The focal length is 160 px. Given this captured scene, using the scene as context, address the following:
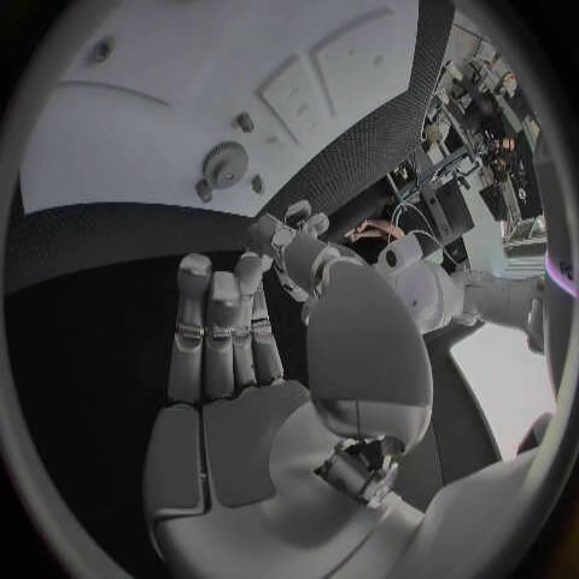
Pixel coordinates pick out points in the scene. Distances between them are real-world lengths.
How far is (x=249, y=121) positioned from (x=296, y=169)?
159mm

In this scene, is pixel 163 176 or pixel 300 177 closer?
pixel 163 176

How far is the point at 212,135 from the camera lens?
139 mm

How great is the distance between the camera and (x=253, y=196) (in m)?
0.29

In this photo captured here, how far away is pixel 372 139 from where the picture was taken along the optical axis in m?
0.28

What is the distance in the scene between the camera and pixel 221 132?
14.1cm

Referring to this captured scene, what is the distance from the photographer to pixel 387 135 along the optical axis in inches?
10.94

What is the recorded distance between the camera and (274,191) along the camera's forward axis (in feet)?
1.02

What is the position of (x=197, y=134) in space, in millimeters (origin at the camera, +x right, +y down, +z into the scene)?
(-92, -130, 127)

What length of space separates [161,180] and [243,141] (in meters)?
0.11

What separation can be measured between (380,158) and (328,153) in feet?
0.79

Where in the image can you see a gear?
(223, 161)

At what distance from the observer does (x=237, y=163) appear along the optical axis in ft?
0.58

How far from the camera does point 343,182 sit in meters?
0.43

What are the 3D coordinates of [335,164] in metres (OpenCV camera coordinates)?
(0.119, -0.231, 0.326)

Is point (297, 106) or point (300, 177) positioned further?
point (300, 177)

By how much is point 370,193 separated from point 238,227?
3.973 feet
